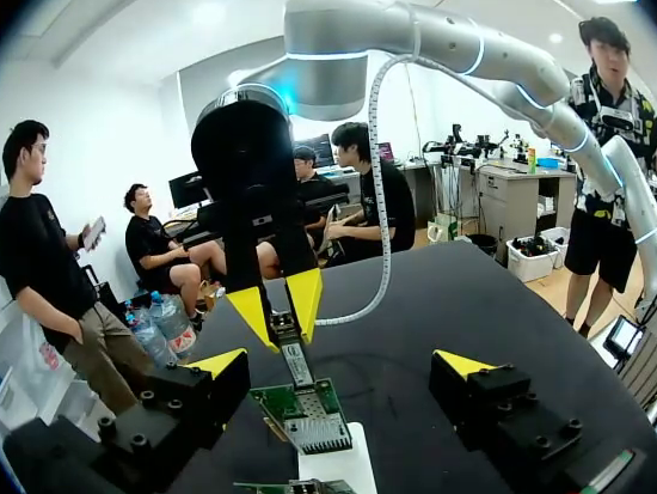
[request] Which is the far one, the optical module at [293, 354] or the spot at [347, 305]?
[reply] That would be the spot at [347, 305].
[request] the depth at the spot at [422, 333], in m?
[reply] About 0.370 m from the camera.
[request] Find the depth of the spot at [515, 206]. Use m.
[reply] Around 1.480 m.
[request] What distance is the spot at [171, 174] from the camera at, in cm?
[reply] About 255.2 cm.
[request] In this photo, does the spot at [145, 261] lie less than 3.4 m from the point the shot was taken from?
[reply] Yes
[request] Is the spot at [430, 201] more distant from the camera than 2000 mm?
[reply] Yes
